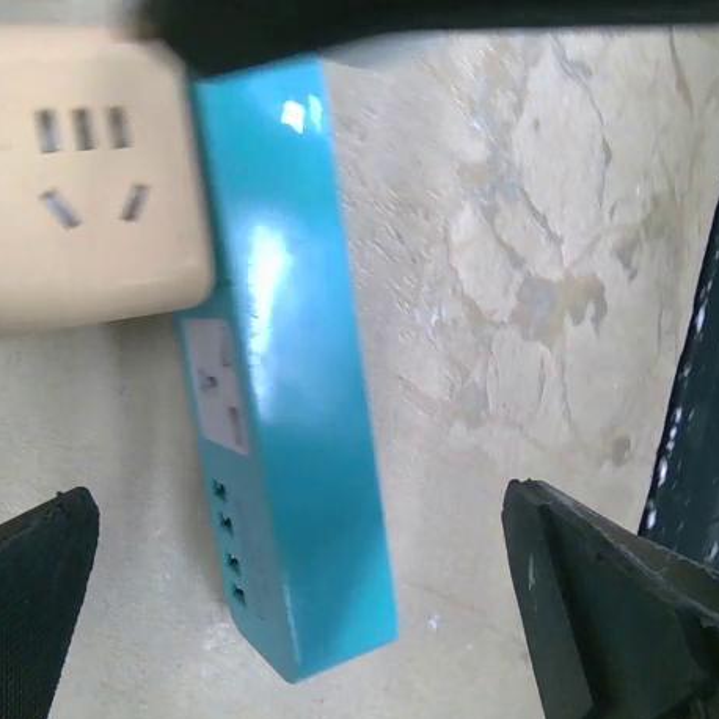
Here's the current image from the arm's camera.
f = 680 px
Which is horizontally closer to the image's left edge, the blue socket block near [269, 338] or the white plug? -> the white plug
Should a person facing the camera turn right to look at the white plug? -> yes
